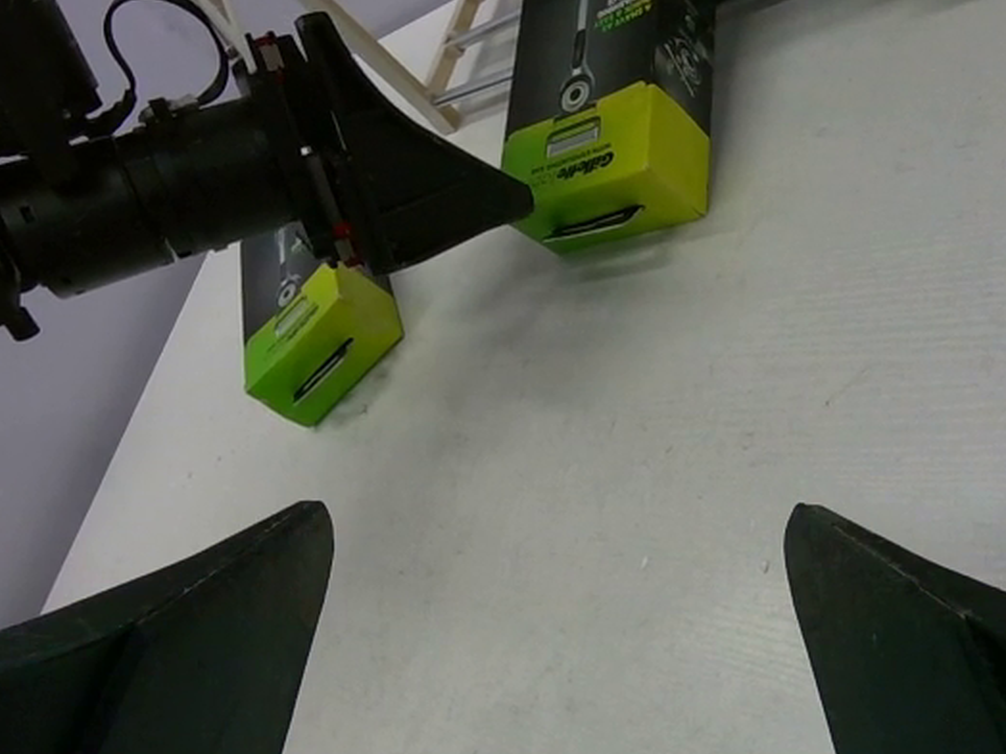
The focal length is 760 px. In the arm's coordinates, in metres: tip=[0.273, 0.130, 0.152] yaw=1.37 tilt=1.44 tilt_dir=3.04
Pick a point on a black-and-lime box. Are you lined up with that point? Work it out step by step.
Black-and-lime box: pixel (611, 83)
Where the gripper would land if lowered straight down: (835, 653)
Offset right in the image ≈ -0.037 m
Offset up in the image ≈ 0.265 m
Image right, in the arm's axes = (cos(yaw), sin(yaw)) = (cos(1.37), sin(1.37)) = (0.199, 0.980)
Image up, in the arm's axes = (-sin(yaw), cos(yaw)) = (-0.980, 0.199)
Move = offset right × image right + offset up × image up = -0.037 × (0.199, 0.980) + 0.265 × (-0.980, 0.199) = (-0.267, 0.016) m
Goal = tip + move = (0.273, 0.130) + (-0.267, 0.016) = (0.006, 0.146) m
Length of the move = √((-0.267)² + 0.016²) = 0.267 m
Lined up (within 0.02 m)? 0.267 ≥ 0.02, so no
